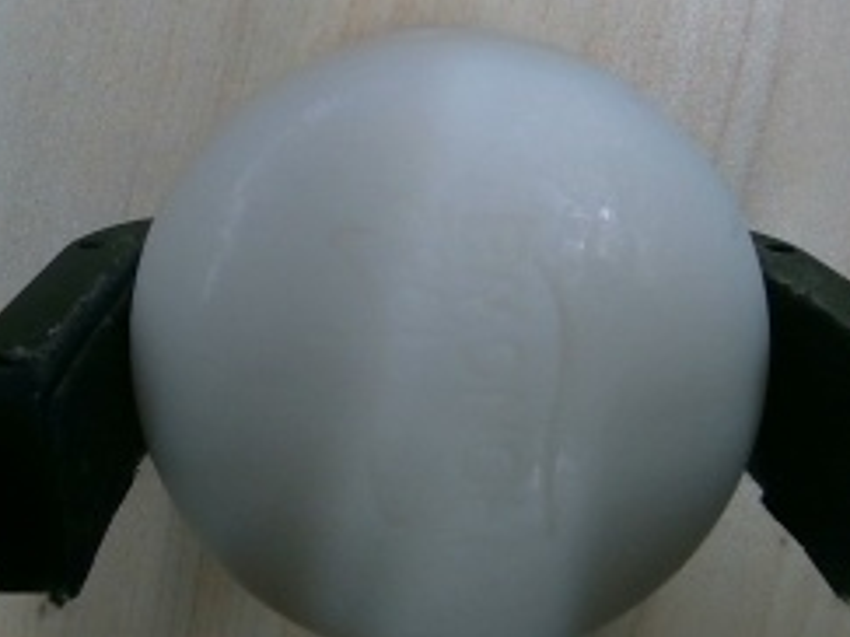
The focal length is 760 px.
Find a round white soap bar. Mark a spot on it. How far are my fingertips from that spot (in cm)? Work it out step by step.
Where the fingertips would meet: at (421, 271), depth ≈ 11.4 cm
Round white soap bar: at (452, 320), depth ≈ 6.6 cm
Forward = object depth - fingertip depth = 6.6 - 11.4 = -4.8 cm
Right of the fingertips ≈ -0.1 cm
Down from the fingertips ≈ 0.1 cm
Total distance = √(forward² + right² + down²) = √((-4.8)² + (-0.1)² + 0.1²) = 4.8 cm
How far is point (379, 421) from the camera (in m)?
0.07
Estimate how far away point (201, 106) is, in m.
0.11
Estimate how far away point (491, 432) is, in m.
0.07
